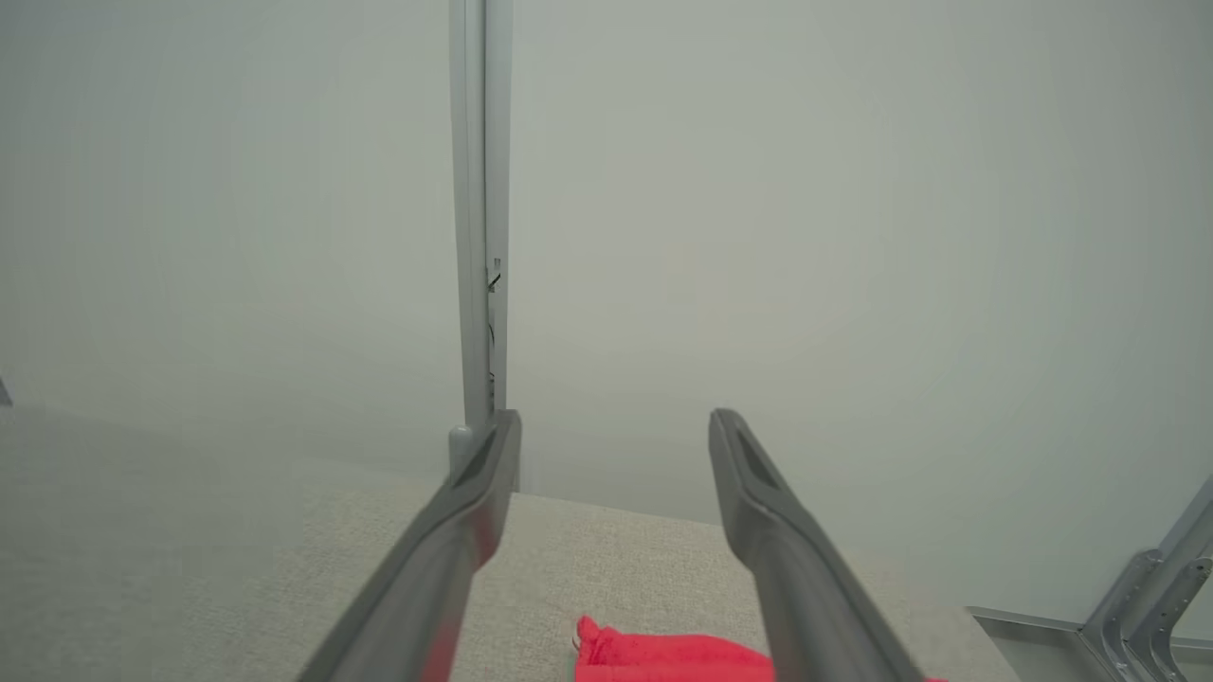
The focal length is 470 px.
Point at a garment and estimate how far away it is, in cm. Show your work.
Location: (663, 654)
Edges: (579, 648), (750, 648)
Span in the image = 750 - 579 = 171 px
True span ≈ 8.3 cm
Distance from the camera = focal length × true span / span in the image = 470 × 8.3 / 171 = 22.8 cm
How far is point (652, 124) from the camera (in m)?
0.527
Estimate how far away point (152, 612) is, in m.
0.253
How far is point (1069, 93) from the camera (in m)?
0.454
